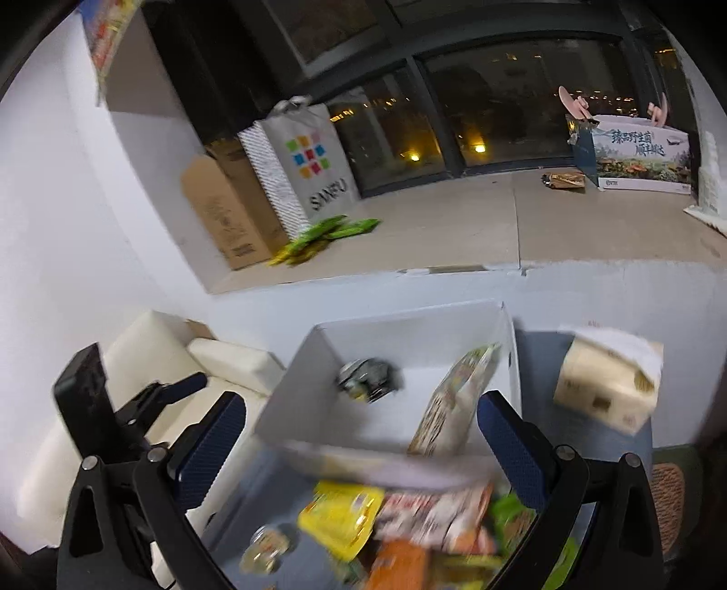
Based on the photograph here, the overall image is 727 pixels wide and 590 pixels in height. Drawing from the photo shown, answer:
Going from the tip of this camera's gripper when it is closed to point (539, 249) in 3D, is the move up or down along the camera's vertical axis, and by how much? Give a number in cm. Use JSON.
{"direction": "up", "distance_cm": 12.9}

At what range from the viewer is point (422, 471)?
0.21 meters

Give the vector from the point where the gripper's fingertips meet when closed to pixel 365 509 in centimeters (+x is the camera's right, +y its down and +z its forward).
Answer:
(0.6, 16.9, 11.2)

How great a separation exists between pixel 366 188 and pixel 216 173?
1.777 ft

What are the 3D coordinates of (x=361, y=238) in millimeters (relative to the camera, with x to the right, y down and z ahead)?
(8, -174, 627)

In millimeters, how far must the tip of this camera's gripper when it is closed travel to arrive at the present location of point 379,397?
290

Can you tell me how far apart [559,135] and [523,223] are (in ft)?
1.52

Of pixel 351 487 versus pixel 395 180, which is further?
pixel 395 180

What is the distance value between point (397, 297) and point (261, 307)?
41.2 cm

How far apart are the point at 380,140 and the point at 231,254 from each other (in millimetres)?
634

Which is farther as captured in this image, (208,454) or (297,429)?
(297,429)

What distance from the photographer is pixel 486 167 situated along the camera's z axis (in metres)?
0.70

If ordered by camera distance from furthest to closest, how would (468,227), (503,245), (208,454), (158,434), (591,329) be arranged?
(158,434)
(468,227)
(503,245)
(591,329)
(208,454)

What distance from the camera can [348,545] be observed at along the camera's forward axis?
0.709 feet

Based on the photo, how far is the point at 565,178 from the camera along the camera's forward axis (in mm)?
427

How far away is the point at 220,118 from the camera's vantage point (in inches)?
33.08

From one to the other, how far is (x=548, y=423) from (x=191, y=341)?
56.56 inches

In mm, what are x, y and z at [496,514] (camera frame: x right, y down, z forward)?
(137, 200, 199)

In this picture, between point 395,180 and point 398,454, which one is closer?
point 398,454

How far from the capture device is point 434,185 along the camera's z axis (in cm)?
76.8

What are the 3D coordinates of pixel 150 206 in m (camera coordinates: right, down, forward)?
(-0.665, -0.344, 0.661)

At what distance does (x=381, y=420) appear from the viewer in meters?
0.37

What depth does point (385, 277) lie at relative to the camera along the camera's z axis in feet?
1.49

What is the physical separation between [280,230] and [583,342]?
31.81 inches

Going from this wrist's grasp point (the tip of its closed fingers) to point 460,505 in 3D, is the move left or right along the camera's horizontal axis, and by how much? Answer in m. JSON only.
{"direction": "right", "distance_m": 0.090}

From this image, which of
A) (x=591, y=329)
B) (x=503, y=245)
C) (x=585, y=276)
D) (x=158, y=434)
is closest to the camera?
(x=591, y=329)

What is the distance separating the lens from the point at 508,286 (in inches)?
14.07
